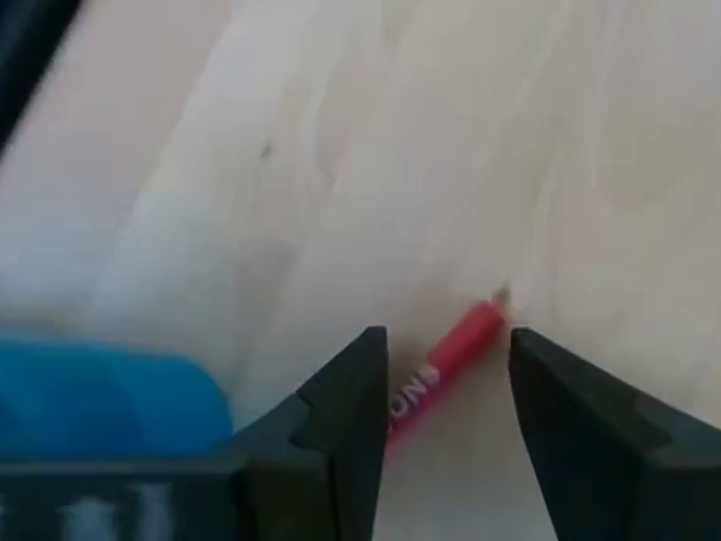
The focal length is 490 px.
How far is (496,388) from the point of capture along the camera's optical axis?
4.50 inches

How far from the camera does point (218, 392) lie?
125 mm

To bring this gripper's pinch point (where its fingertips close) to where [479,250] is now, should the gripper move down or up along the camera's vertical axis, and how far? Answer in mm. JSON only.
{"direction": "up", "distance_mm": 23}

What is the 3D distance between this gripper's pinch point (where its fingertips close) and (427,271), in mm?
23

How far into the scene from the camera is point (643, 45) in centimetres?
12.1

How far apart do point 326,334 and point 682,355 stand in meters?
0.09

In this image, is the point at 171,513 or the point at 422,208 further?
the point at 422,208

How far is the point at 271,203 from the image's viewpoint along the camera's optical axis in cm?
13.2

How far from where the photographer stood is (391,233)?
4.94 inches

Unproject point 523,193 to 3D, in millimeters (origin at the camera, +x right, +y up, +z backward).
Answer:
(42, 20, -121)

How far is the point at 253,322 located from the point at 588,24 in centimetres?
12.0

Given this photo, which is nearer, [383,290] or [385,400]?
[385,400]

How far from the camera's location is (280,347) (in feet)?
0.41

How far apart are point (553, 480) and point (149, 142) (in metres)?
0.13

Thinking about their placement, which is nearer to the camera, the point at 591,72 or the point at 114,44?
the point at 591,72

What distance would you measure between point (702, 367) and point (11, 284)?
182 millimetres

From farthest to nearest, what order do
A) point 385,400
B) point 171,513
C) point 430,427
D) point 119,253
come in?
point 119,253, point 430,427, point 385,400, point 171,513

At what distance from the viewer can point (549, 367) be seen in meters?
0.08

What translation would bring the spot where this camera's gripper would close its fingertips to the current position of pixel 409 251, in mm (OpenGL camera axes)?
(-7, 23, -16)

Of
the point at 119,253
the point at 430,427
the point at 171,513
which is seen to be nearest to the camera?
the point at 171,513

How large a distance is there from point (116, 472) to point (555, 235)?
0.11 metres

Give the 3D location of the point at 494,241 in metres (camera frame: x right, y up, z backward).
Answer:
(0.034, 0.008, -0.121)

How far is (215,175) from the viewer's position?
0.447ft

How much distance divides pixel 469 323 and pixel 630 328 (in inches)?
1.56

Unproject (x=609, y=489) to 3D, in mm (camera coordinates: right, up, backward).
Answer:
(33, -29, -62)

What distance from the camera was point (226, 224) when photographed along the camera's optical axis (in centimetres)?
13.4

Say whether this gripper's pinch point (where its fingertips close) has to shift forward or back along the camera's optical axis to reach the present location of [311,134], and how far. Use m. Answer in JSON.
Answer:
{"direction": "forward", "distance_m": 0.026}
